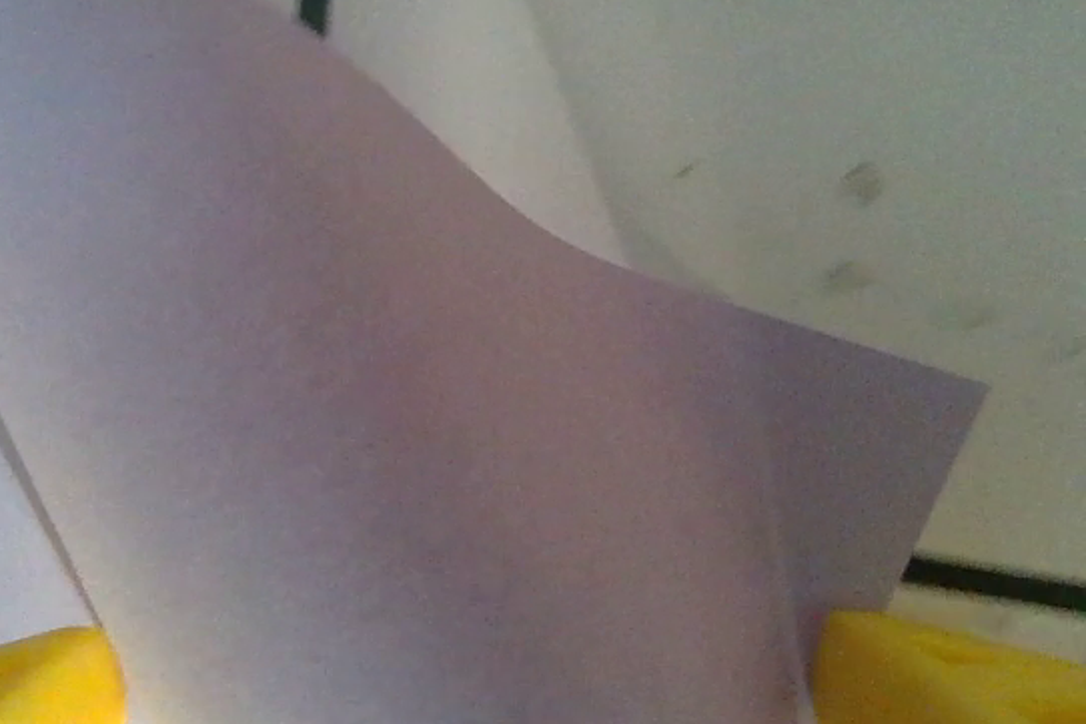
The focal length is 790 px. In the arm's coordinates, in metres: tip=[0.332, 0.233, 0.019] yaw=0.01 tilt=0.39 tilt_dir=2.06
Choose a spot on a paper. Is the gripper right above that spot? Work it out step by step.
Paper: pixel (407, 486)
Spot straight below the gripper: (471, 639)
Error right in the picture ≈ -0.007 m
Error up in the picture ≈ 0.020 m
Picture right, in the arm's axes = (cos(yaw), sin(yaw)) = (cos(0.01), sin(0.01)) = (1.000, 0.010)
Picture up, in the arm's axes = (-sin(yaw), cos(yaw)) = (-0.010, 1.000)
Move = error right × picture right + error up × picture up = -0.007 × (1.000, 0.010) + 0.020 × (-0.010, 1.000) = (-0.007, 0.020) m
Target = tip + move = (0.332, 0.233) + (-0.007, 0.020) = (0.325, 0.253) m
Length of the move = √((-0.007)² + 0.020²) = 0.021 m
Lined up (within 0.02 m)? 0.021 ≥ 0.02, so no
